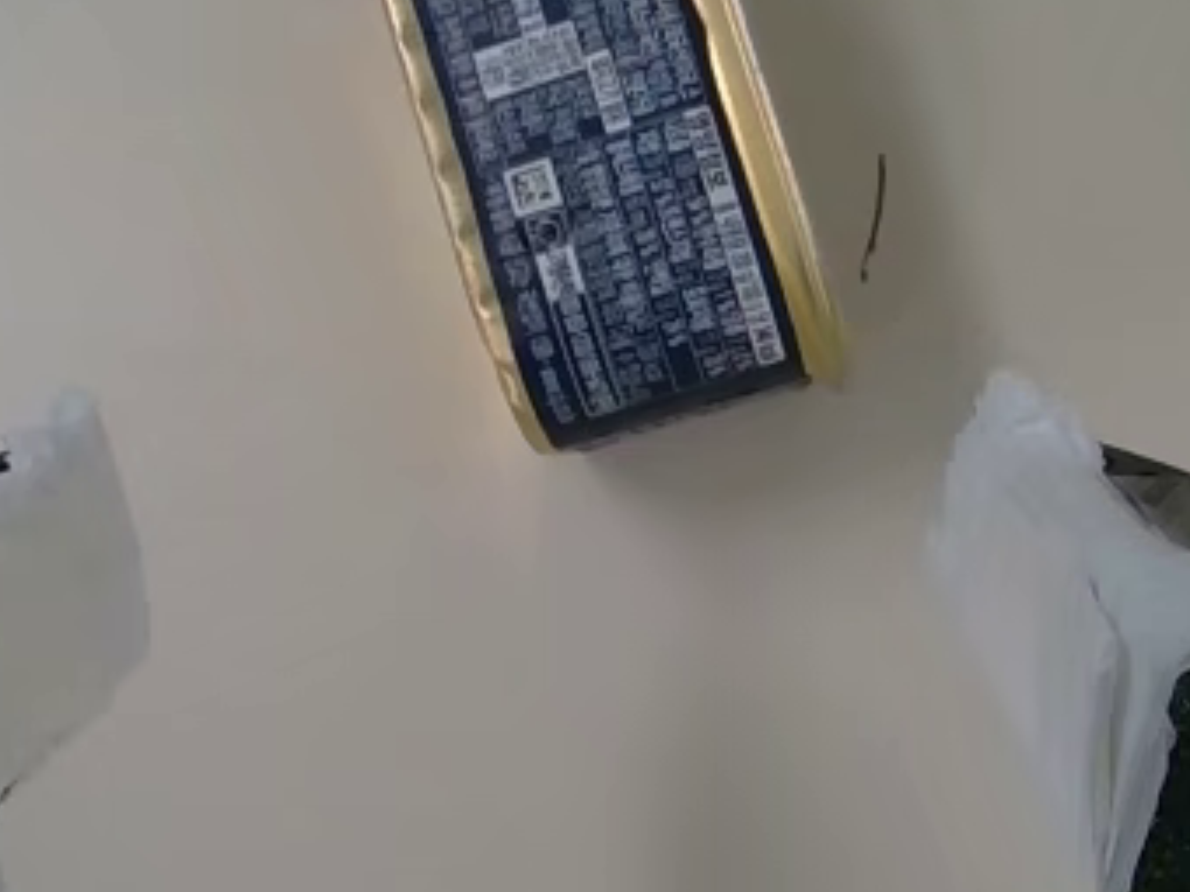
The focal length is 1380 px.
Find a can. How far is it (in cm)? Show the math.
Pixel: (614, 176)
Edges: (429, 157), (754, 60)
Span in pixels = √((754 − 429)² + (157 − 60)²) = 339 px
Real span ≈ 4.9 cm
Distance from the camera = focal length × real span / span in pixels = 1380 × 4.9 / 339 = 19.9 cm
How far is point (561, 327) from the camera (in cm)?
20.0
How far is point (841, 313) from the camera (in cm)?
24.9
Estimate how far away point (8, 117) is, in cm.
25.8
